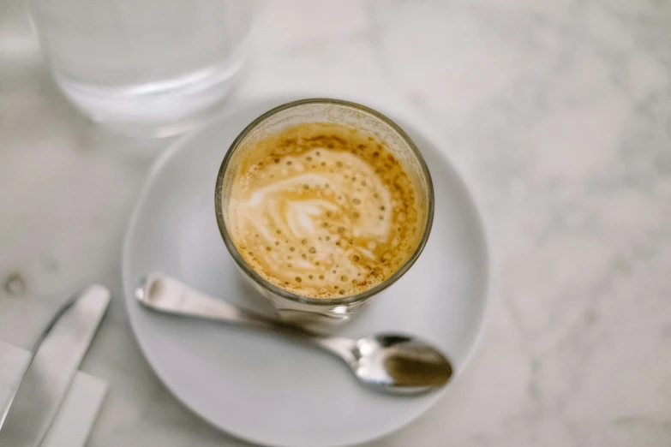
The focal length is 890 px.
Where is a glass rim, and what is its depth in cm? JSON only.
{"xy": [300, 296], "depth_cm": 29.7}
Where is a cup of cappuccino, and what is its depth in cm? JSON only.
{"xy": [323, 207], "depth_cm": 34.1}
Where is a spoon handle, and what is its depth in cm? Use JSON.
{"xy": [223, 311], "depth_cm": 32.4}
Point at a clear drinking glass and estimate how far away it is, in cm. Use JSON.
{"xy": [351, 120], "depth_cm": 34.0}
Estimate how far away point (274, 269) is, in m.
0.330
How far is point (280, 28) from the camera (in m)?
0.392
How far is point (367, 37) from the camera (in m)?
0.394
